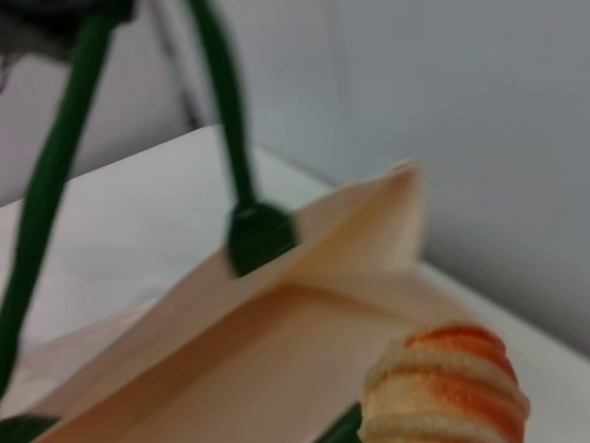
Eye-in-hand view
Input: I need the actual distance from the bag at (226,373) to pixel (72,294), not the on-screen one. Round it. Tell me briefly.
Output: Roughly 20 centimetres in a straight line.
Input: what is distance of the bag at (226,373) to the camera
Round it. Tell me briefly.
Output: About 43 centimetres from the camera.
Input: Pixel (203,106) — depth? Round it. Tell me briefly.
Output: It's 82 centimetres away.
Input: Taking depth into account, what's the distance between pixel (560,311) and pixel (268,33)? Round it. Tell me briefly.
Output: That's roughly 37 centimetres.
